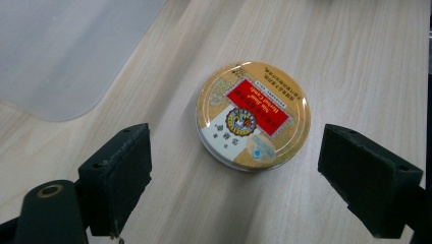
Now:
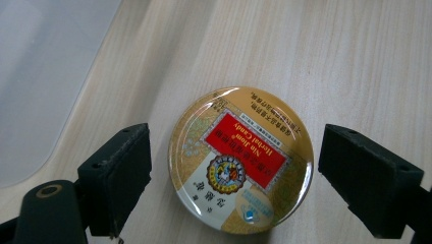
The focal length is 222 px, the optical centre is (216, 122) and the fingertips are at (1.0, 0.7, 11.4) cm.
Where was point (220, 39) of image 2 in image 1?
[242, 34]
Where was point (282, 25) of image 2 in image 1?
[291, 31]
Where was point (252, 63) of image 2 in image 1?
[265, 55]
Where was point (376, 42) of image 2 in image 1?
[366, 51]
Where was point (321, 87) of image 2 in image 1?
[320, 78]
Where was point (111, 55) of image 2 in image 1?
[155, 36]
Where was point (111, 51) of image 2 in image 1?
[155, 33]
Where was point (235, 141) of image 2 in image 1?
[250, 99]
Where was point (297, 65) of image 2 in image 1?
[301, 60]
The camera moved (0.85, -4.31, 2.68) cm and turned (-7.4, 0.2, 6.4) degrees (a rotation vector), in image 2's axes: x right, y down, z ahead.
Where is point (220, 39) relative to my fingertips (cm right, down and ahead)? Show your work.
In image 1: (242, 34)
Lens distortion: small
Corrected for the turn = (242, 34) rotated by (7.4, -0.2, -6.4) degrees = (231, -4)
Parallax in y = -4 - 39 = -43 px
Pixels from centre = -4 - 122 = -126 px
Depth = (focal length · move down - pixels from centre · move ahead) / parallax = (222 · (-4.31) - (-126) · 2.68) / (-43) = (-956.82 - (-337.68)) / (-43) = -619.14 / (-43) = 14.4 cm
Right of the camera = (x - centre x) · depth / focal length = (220 - 216) · 14.4 / 222 = 0.3 cm
Down from the camera = (y - centre y) · depth / focal length = (39 - 122) · 14.4 / 222 = -5.4 cm
Offset = (right, down, depth) - fingertips = (0.3, -5.4, 14.4) - (1.0, 0.7, 11.4) = (-0.7, -6.1, 3.0) cm
Between the fingers? no
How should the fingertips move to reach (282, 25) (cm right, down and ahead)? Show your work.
In image 1: (291, 31)
Lens distortion: small
Corrected for the turn = (291, 31) rotated by (7.4, -0.2, -6.4) degrees = (282, -13)
Parallax in y = -13 - 25 = -38 px
Pixels from centre = -13 - 122 = -135 px
Depth = (focal length · move down - pixels from centre · move ahead) / parallax = (222 · (-4.31) - (-135) · 2.68) / (-38) = (-956.82 - (-361.8)) / (-38) = -595.02 / (-38) = 15.7 cm
Right of the camera = (x - centre x) · depth / focal length = (282 - 216) · 15.7 / 222 = 4.7 cm
Down from the camera = (y - centre y) · depth / focal length = (25 - 122) · 15.7 / 222 = -6.9 cm
Offset = (right, down, depth) - fingertips = (4.7, -6.9, 15.7) - (1.0, 0.7, 11.4) = (3.7, -7.6, 4.3) cm
Between the fingers? no
